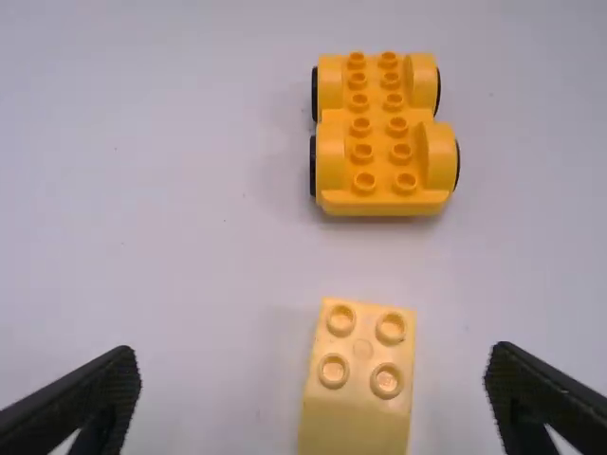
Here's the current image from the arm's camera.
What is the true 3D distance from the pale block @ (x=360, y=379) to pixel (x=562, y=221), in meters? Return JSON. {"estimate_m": 0.122}
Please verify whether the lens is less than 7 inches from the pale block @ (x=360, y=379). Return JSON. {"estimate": true}
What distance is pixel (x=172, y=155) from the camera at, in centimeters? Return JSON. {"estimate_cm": 18.8}
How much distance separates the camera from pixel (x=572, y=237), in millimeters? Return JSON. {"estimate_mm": 156}
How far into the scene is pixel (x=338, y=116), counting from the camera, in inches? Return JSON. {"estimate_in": 6.6}
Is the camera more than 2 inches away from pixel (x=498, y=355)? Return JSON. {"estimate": true}
